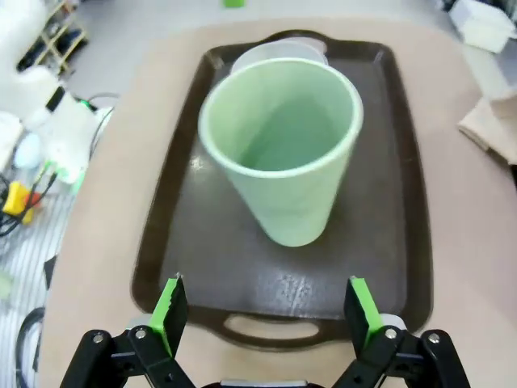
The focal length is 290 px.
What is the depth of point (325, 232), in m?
0.28
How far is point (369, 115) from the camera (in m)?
0.34
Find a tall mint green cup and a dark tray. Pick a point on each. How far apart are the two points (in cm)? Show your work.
Tall mint green cup: at (280, 123), depth ≈ 21.7 cm
Dark tray: at (203, 238), depth ≈ 30.0 cm
Offset across the image ≈ 12.3 cm
Depth offset = 30.0 - 21.7 = 8.3 cm
Total distance = sqrt(offset across the image^2 + depth offset^2) = sqrt(12.3^2 + 8.3^2) = 14.8 cm
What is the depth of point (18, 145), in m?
0.62
